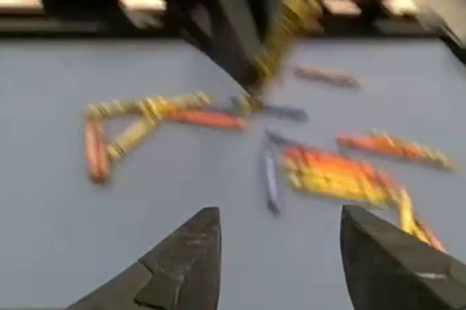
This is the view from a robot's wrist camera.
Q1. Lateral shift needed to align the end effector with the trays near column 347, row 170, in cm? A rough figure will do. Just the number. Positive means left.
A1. -10

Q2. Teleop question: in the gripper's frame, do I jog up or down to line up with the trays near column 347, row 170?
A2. down

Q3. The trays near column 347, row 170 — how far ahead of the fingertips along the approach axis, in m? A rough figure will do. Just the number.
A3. 0.30

